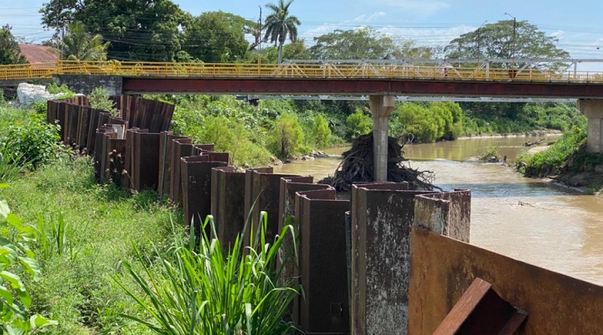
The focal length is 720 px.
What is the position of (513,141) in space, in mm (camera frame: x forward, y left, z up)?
(77438, -22923, 2758)

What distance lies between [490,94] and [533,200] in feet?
26.8

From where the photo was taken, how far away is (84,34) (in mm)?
56094

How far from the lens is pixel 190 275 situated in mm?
4691

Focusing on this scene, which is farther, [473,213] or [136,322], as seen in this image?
[473,213]

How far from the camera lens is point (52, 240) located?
6875 mm

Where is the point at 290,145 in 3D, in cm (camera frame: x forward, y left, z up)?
(4884, 77, 151)

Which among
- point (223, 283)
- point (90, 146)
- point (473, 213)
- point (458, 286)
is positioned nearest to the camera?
point (458, 286)

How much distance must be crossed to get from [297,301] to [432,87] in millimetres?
34367

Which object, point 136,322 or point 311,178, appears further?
point 311,178

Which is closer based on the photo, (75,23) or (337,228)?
(337,228)

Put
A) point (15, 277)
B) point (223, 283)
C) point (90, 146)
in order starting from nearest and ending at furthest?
1. point (15, 277)
2. point (223, 283)
3. point (90, 146)

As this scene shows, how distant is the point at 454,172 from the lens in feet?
147

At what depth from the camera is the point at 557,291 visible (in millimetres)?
2248

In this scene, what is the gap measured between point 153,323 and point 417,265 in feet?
9.06

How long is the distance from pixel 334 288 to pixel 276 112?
55568 millimetres

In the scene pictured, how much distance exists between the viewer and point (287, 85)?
37125 mm

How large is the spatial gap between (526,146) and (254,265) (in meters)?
61.1

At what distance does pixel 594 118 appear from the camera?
42031 millimetres

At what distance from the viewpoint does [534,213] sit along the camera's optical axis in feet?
97.8

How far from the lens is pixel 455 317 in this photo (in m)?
2.57

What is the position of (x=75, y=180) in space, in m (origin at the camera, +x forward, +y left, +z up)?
(11.01, 3.46, -0.20)

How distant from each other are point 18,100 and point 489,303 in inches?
1035
